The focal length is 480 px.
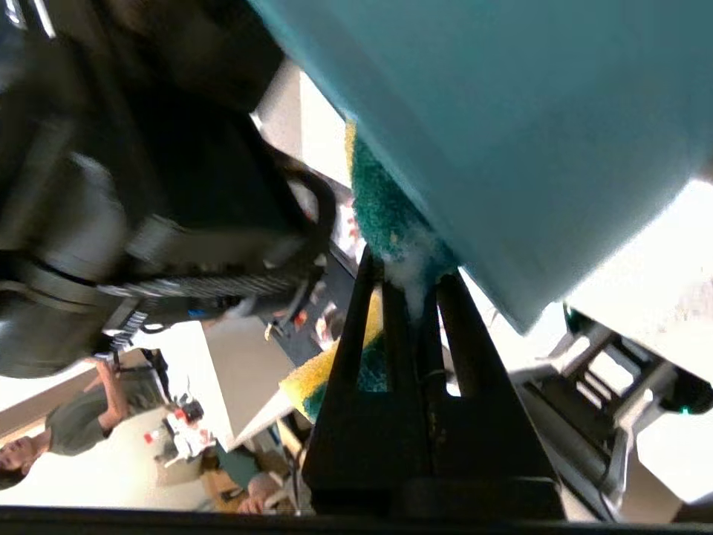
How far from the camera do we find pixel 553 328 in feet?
3.406

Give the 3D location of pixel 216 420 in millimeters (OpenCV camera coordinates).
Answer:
(-490, 536, 1665)

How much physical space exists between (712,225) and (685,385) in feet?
3.101

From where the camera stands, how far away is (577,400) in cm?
79.7

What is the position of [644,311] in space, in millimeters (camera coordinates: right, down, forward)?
(151, 23, 247)

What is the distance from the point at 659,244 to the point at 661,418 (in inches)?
36.60

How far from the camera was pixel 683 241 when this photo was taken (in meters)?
0.218

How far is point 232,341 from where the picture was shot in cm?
159.2

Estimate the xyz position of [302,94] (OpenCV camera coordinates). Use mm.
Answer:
(-46, -146, 402)

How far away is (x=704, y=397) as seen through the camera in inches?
35.54

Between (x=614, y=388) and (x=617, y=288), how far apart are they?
70.1 cm

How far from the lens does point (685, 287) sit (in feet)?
0.741

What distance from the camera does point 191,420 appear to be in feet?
5.523

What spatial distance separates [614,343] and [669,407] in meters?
0.196

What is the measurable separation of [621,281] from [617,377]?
2.369ft

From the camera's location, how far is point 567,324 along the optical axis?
1.039 metres

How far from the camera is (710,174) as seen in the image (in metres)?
0.201

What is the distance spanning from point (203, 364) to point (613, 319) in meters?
1.482
